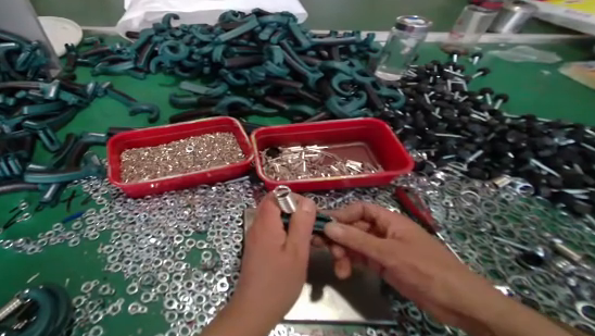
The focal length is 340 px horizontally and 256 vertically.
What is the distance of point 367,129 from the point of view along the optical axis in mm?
537

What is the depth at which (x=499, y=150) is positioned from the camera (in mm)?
610

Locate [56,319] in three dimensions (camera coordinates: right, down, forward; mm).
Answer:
(-218, 180, 328)

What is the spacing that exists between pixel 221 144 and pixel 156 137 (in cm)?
10.4

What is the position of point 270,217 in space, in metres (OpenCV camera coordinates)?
(-0.028, 0.059, 0.348)

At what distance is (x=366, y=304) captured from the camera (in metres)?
0.44

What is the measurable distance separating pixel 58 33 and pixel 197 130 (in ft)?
2.27

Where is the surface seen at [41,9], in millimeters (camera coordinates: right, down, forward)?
(-1075, -864, 1093)

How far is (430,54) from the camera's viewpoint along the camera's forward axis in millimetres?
871

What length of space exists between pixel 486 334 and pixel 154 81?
0.68 metres

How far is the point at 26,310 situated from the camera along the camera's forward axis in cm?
33.6

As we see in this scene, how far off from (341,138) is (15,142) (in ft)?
1.77

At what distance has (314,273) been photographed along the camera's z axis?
437 mm

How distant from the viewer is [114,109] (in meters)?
0.59

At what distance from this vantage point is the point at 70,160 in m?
0.48

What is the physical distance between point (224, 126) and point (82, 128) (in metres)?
0.26

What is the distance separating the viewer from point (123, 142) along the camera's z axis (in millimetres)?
484
